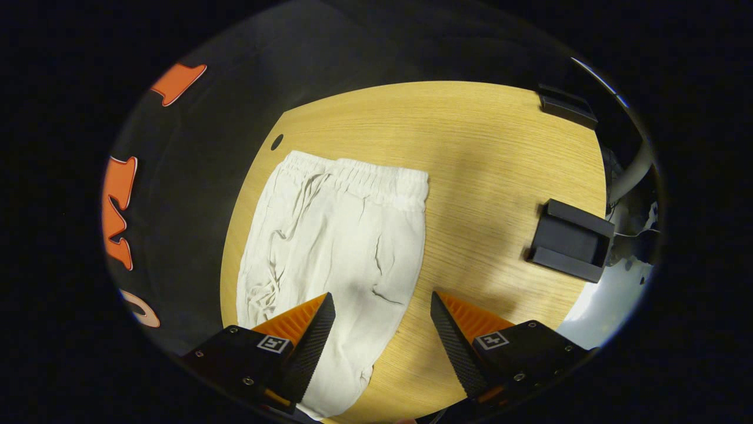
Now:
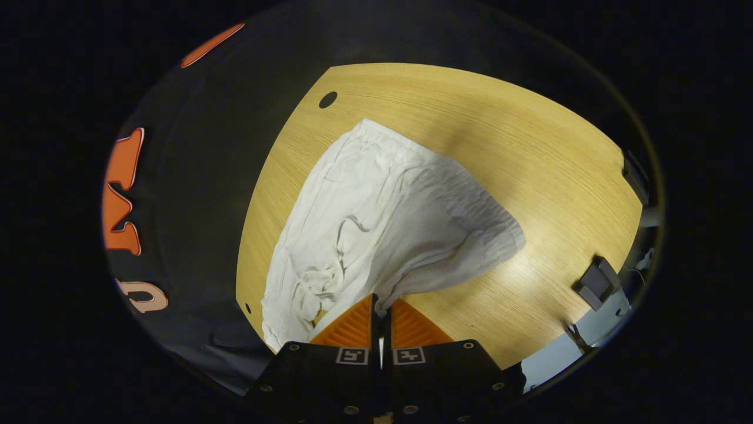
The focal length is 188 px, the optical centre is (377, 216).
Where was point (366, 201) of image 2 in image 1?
[287, 215]
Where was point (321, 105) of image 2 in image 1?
[272, 147]
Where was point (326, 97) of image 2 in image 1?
[276, 140]
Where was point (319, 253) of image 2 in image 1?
[263, 270]
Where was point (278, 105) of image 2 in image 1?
[242, 152]
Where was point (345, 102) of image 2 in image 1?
[286, 142]
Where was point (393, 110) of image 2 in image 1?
[313, 139]
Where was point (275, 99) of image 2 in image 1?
[239, 147]
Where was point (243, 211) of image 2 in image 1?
[221, 249]
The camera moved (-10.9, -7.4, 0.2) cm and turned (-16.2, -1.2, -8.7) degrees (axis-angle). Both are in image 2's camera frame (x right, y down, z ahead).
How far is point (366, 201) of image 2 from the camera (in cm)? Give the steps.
Same point in image 1: (287, 215)
Lens distortion: too large to triangulate
Estimated depth ≈ 25.1 cm
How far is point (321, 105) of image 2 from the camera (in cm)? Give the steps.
Same point in image 1: (272, 147)
Lens distortion: too large to triangulate
Estimated depth ≈ 35.5 cm
